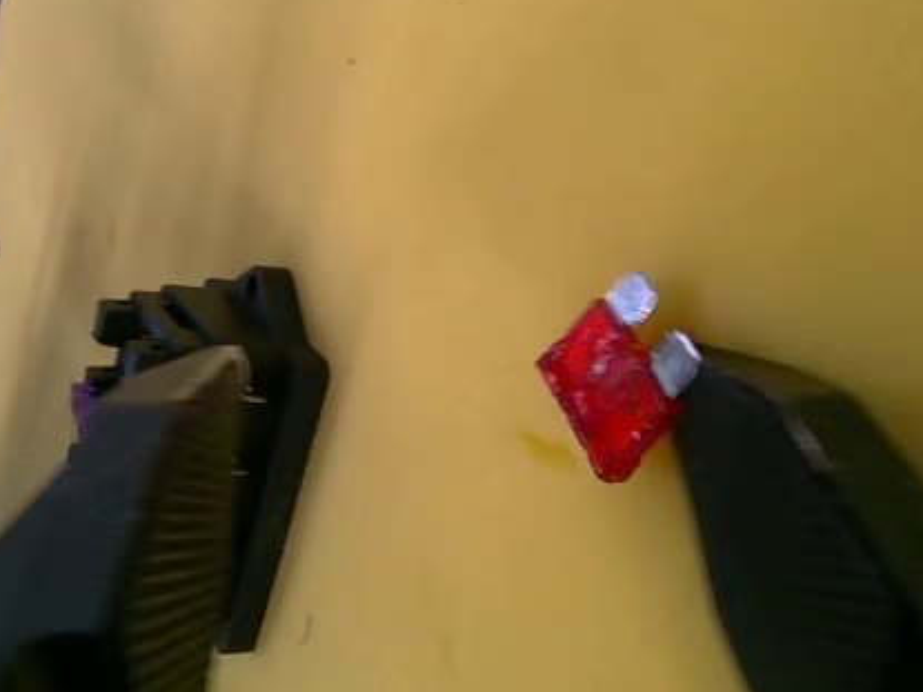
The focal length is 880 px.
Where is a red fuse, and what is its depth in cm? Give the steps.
Location: (612, 390)
Edge pixels: (572, 326), (670, 424)
Apparent span = sqrt((670 - 572)^2 + (424 - 326)^2) = 139 px
Real span: about 1.5 cm
Distance = focal length * real span / apparent span = 880 * 1.5 / 139 = 9.5 cm
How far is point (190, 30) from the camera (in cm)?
23.4
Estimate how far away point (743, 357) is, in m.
0.09
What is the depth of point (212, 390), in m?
0.09
